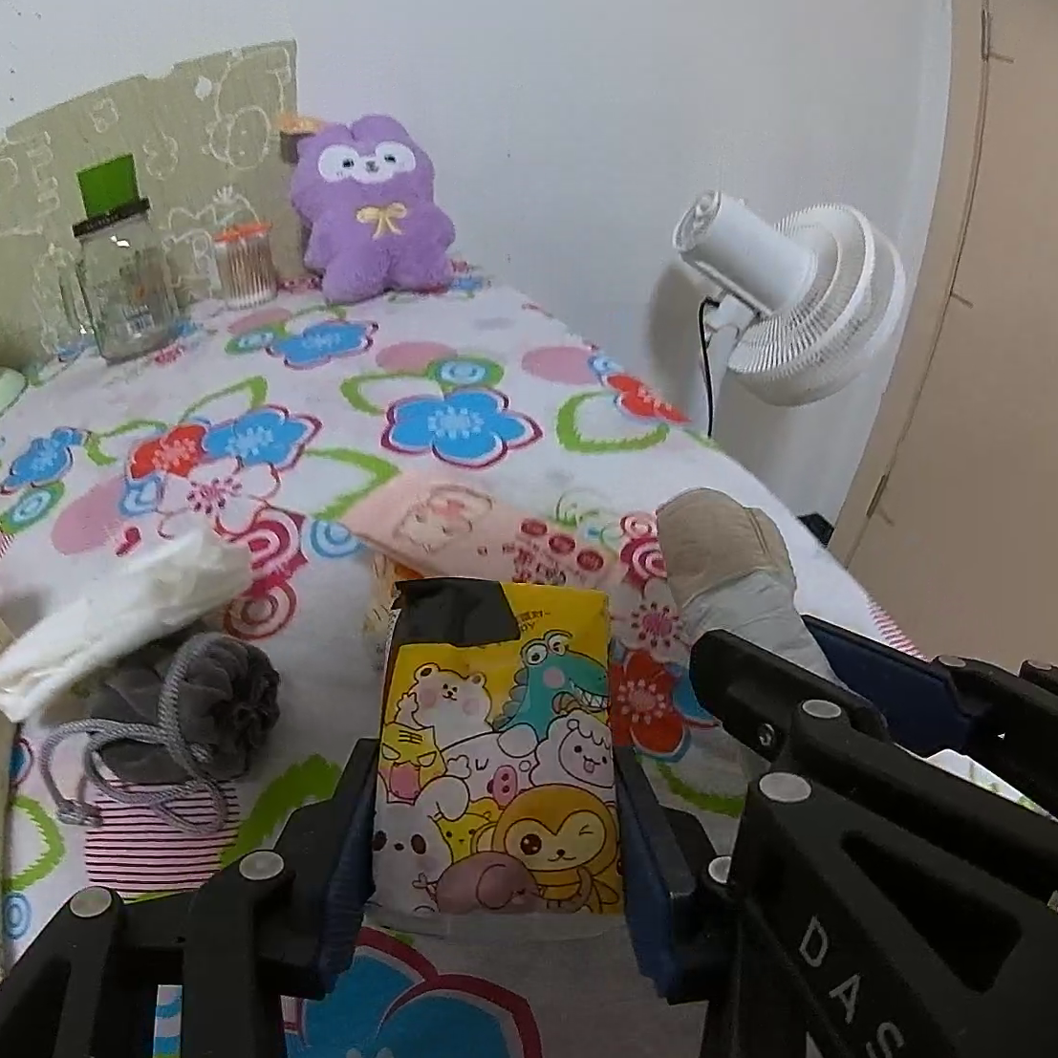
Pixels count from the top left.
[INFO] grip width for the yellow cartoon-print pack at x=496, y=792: 4.3 cm
